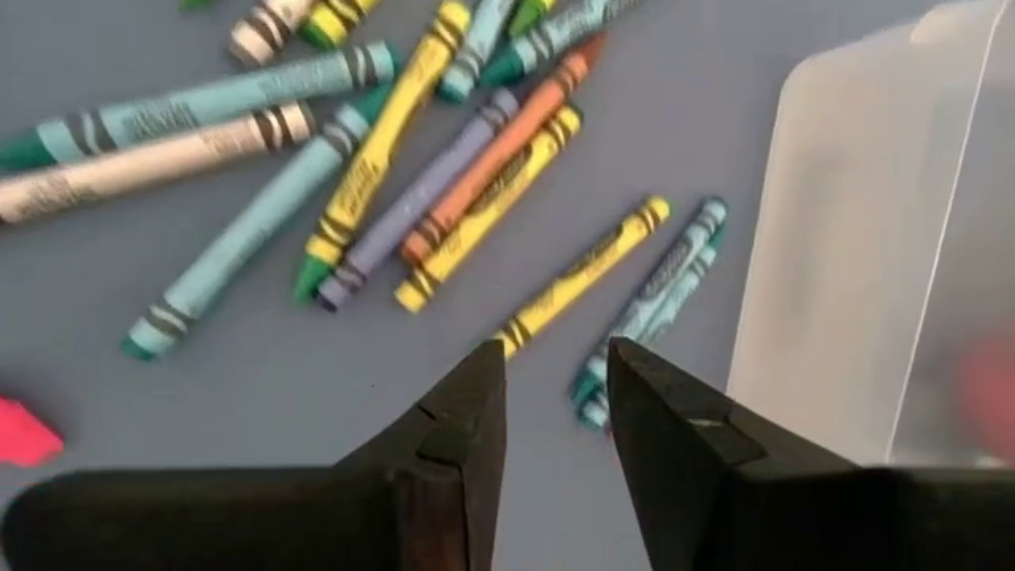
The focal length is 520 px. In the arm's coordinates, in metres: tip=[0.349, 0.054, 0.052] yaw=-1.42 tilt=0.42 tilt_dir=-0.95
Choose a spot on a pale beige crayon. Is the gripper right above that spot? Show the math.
Pale beige crayon: at (48, 191)
Where the gripper would land: (471, 309)
Gap right in the image ≈ -0.099 m
Gap up in the image ≈ 0.036 m
Image right, in the arm's axes = (cos(yaw), sin(yaw)) = (cos(-1.42), sin(-1.42)) = (0.150, -0.989)
Image up, in the arm's axes = (-sin(yaw), cos(yaw)) = (0.989, 0.150)
Move = gap right × image right + gap up × image up = -0.099 × (0.150, -0.989) + 0.036 × (0.989, 0.150) = (0.021, 0.103) m
Target = tip + move = (0.349, 0.054) + (0.021, 0.103) = (0.370, 0.157) m
Distance to move = √(0.021² + 0.103²) = 0.105 m
Lined up (within 0.02 m)? 0.105 ≥ 0.02, so no
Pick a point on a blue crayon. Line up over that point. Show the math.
Blue crayon: at (178, 310)
Where the gripper would land: (471, 309)
Gap right in the image ≈ -0.078 m
Gap up in the image ≈ 0.008 m
Image right, in the arm's axes = (cos(yaw), sin(yaw)) = (cos(-1.42), sin(-1.42)) = (0.150, -0.989)
Image up, in the arm's axes = (-sin(yaw), cos(yaw)) = (0.989, 0.150)
Move = gap right × image right + gap up × image up = -0.078 × (0.150, -0.989) + 0.008 × (0.989, 0.150) = (-0.004, 0.078) m
Target = tip + move = (0.349, 0.054) + (-0.004, 0.078) = (0.345, 0.132) m
Distance to move = √((-0.004)² + 0.078²) = 0.078 m
Lined up before moving (within 0.02 m)? 0.078 ≥ 0.02, so no
